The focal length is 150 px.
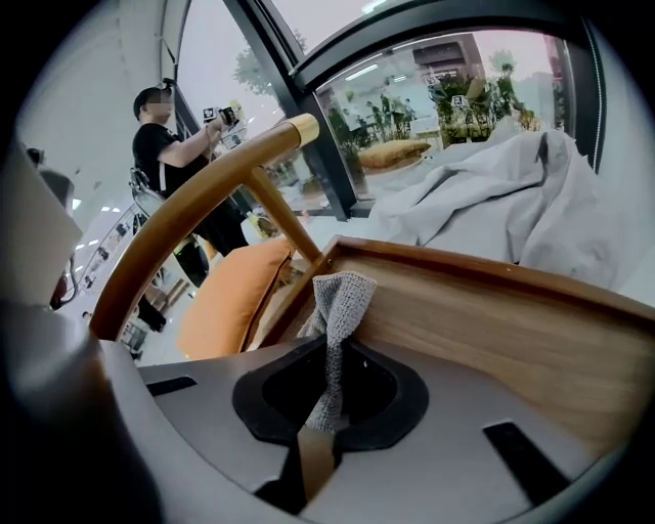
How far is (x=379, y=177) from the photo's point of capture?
873mm

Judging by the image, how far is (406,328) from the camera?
0.095m

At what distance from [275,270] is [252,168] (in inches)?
16.25

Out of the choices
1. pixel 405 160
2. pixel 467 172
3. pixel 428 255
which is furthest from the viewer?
pixel 405 160

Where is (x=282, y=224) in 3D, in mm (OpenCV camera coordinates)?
(-46, -33, 135)

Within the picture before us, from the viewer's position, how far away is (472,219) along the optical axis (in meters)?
0.242

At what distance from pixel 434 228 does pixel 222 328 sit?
1.964 ft

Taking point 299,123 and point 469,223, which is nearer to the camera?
point 299,123

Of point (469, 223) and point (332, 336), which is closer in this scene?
point (332, 336)

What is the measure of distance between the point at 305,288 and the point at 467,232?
327mm

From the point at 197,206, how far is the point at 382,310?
149 millimetres

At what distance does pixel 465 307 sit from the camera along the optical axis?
0.083 m

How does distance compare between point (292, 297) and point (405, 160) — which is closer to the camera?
point (292, 297)

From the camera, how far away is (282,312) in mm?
135

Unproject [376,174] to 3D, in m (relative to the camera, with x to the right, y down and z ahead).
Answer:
(0.285, -0.577, 0.938)

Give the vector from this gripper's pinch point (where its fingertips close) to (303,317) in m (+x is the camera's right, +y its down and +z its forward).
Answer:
(-0.021, 0.000, 0.030)

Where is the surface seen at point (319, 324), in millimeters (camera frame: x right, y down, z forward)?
(-10, 48, 111)

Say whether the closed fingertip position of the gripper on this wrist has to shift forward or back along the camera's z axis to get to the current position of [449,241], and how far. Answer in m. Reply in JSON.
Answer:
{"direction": "forward", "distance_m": 0.194}

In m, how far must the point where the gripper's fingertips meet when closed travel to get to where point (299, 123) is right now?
0.181

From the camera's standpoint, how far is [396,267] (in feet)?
0.420

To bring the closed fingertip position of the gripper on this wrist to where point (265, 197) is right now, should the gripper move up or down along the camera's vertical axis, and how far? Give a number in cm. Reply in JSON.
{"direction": "up", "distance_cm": 10.6}

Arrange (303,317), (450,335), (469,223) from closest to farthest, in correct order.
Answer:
1. (450,335)
2. (303,317)
3. (469,223)

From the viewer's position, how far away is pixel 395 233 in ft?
1.244

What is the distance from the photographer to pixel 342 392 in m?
0.090

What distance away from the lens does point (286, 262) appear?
525mm

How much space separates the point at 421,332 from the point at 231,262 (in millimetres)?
635

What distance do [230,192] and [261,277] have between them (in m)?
0.391
